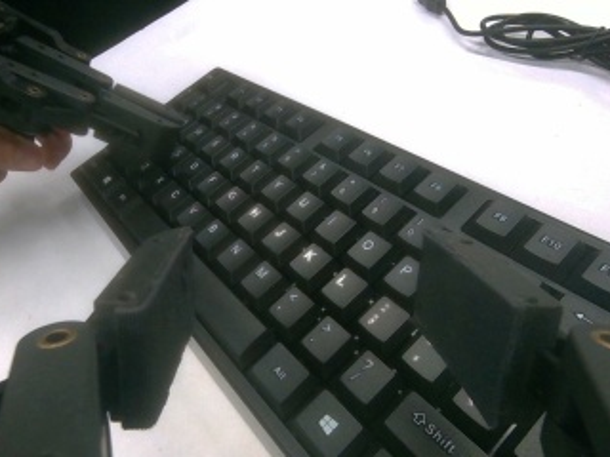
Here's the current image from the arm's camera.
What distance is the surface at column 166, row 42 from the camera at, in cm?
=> about 38.7 centimetres
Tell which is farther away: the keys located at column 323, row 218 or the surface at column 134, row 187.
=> the surface at column 134, row 187
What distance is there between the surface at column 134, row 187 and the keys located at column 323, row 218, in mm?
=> about 117 millimetres
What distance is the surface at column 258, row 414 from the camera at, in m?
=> about 0.141 metres
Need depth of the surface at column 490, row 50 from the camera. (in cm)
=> about 26.9 centimetres
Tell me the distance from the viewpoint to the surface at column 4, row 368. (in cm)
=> about 18.9 centimetres
